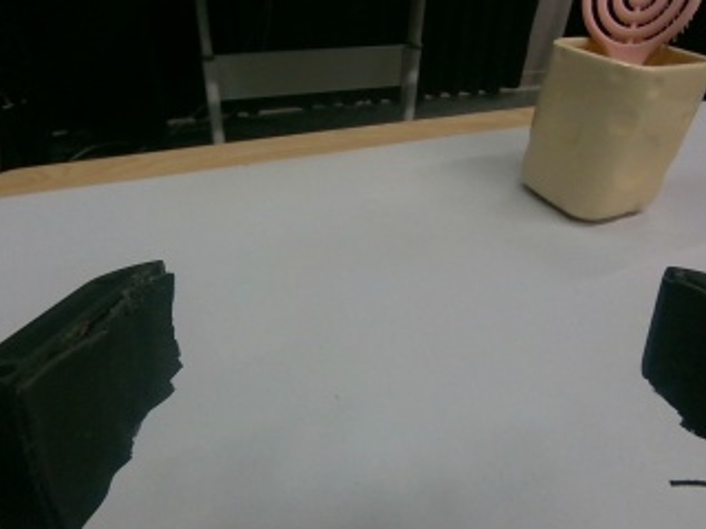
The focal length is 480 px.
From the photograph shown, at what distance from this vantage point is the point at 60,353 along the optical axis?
6.0 centimetres

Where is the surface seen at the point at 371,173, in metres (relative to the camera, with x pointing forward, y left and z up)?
(0.399, -0.016, 0.076)

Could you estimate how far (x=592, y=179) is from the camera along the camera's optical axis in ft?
1.061

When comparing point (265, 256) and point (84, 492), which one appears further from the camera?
point (265, 256)

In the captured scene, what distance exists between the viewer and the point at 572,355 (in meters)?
0.240

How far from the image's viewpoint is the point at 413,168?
41.0 centimetres

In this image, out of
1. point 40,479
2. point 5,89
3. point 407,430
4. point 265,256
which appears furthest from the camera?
point 5,89

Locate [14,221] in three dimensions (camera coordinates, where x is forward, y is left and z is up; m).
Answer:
(0.319, 0.223, 0.028)

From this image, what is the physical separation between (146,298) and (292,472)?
0.131 metres

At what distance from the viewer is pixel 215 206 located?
0.346 metres

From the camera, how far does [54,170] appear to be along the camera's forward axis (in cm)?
42.1

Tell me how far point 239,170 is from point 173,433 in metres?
0.246

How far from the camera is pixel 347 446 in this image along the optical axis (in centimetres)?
19.6

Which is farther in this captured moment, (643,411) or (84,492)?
(643,411)

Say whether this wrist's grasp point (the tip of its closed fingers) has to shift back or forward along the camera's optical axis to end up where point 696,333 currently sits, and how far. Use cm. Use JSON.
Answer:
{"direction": "back", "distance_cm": 3.6}

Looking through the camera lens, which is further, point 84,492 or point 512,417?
point 512,417

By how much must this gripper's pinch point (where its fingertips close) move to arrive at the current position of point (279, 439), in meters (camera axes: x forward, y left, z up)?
(0.084, 0.043, -0.065)

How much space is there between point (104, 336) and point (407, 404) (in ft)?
0.543

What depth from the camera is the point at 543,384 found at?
0.738 ft

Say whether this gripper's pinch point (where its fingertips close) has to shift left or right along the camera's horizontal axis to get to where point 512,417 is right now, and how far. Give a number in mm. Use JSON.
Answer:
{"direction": "right", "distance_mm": 58}

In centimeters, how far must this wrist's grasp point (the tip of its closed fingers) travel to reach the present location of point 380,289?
16.5

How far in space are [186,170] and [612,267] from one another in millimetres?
351

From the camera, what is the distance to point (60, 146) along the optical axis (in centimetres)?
183.5

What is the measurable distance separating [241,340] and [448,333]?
10.7 centimetres

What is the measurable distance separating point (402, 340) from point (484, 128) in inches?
15.11

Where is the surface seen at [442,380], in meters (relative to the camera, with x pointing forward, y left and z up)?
(0.225, -0.042, -0.055)

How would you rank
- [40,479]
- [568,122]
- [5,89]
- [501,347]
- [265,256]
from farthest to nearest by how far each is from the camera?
[5,89] → [568,122] → [265,256] → [501,347] → [40,479]
